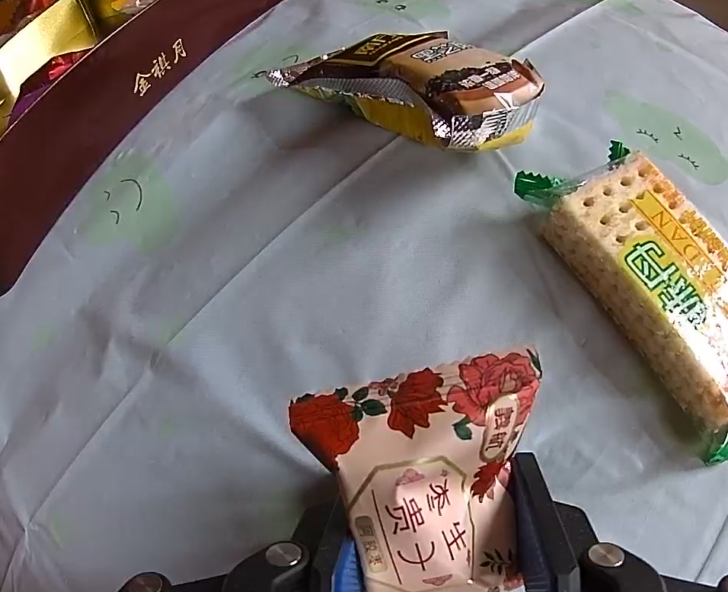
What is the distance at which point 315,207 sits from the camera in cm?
16.4

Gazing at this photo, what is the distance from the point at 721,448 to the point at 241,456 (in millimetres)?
138

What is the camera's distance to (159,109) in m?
0.218

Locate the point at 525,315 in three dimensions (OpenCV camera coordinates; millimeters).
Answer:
(48, 5, 134)

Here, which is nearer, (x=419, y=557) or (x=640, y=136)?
(x=419, y=557)

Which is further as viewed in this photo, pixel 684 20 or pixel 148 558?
pixel 684 20

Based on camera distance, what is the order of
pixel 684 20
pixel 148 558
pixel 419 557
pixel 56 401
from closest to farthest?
pixel 419 557
pixel 148 558
pixel 56 401
pixel 684 20

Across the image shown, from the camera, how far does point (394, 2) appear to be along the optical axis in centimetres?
24.5

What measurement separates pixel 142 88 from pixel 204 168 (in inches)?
2.97

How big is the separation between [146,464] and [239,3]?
255 mm

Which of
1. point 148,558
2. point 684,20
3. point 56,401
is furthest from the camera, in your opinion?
point 684,20

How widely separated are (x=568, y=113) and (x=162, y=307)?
0.587 ft

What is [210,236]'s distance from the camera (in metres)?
0.166

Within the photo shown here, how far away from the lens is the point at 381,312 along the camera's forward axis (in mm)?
140

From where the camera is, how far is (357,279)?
0.482 ft

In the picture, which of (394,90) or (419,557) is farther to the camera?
(394,90)

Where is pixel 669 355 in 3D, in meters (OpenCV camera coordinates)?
(0.085, 0.015, 0.110)

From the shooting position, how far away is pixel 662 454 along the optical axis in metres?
0.107

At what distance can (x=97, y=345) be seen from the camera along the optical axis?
0.150 metres

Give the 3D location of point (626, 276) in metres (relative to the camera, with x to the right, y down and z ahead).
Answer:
(0.074, -0.007, 0.118)

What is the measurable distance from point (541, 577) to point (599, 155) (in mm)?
157

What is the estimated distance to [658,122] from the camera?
17.3 cm

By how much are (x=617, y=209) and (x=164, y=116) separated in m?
0.211
